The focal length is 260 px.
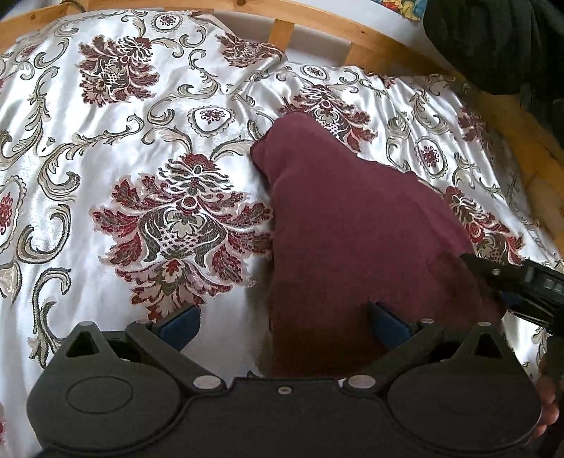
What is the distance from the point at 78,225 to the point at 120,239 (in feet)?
0.15

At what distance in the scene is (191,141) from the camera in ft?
0.93

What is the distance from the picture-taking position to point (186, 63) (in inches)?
14.54

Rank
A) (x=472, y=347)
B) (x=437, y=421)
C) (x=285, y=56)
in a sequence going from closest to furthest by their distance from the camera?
(x=437, y=421) → (x=472, y=347) → (x=285, y=56)

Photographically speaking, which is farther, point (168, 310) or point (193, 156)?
point (193, 156)

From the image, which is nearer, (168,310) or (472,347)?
(472,347)

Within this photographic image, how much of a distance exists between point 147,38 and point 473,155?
634 mm

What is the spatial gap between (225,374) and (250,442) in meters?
0.12

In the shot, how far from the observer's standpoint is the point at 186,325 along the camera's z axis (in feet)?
0.39

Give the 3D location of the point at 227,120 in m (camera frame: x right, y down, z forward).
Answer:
(-0.075, -0.161, 0.314)

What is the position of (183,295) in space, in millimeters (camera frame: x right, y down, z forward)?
(-71, 37, 173)

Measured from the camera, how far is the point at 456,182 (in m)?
0.34

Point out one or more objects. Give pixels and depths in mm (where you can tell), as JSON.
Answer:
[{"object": "dark cloth", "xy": [494, 42]}, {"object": "folded maroon garment", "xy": [352, 225]}, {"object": "wooden bed rail", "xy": [317, 25], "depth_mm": 435}, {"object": "wooden board", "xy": [539, 169]}, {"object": "floral satin bedspread", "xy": [105, 148], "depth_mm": 232}]

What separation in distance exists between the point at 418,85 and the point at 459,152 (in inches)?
8.15

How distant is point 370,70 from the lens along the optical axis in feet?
1.70

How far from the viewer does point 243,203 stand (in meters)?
0.24

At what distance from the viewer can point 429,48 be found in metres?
0.49

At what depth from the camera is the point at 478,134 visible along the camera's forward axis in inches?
15.65
